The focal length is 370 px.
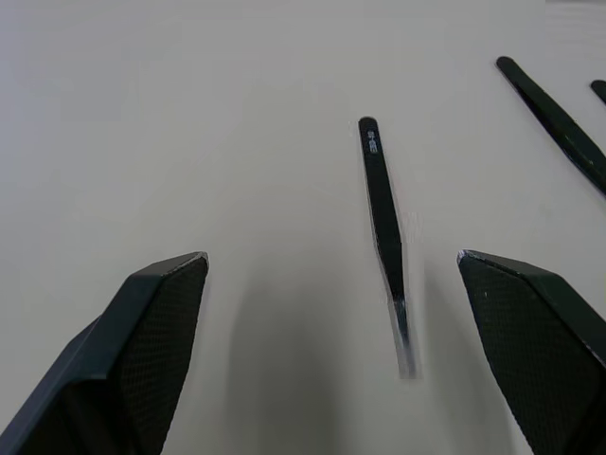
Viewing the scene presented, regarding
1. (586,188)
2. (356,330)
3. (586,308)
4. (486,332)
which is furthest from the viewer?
(586,188)

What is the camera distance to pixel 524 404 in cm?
7.3

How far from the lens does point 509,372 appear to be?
7.8 cm

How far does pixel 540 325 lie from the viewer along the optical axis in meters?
0.067

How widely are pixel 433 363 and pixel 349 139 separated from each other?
9.7 cm

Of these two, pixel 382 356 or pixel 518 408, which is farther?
pixel 382 356

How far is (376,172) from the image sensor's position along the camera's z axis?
149mm

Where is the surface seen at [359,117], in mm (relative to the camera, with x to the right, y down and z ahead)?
(26, -50, 171)

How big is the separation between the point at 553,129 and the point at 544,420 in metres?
0.138

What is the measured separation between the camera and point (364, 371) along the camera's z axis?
0.349ft

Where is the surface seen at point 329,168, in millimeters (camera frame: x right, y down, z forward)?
(11, -24, 153)

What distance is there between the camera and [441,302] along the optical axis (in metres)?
0.117

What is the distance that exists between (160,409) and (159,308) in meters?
0.019

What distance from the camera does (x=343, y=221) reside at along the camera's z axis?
137 mm

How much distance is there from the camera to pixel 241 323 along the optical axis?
115 millimetres

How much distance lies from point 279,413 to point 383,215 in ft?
0.247

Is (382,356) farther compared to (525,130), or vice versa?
(525,130)

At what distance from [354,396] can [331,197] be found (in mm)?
72

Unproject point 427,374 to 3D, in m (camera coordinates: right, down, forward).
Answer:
(0.035, 0.042, 0.104)

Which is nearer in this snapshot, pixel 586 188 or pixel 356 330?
pixel 356 330

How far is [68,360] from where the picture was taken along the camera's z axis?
0.188ft

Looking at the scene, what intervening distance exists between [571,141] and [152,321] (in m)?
0.174

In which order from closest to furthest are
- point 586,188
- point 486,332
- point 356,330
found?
1. point 486,332
2. point 356,330
3. point 586,188
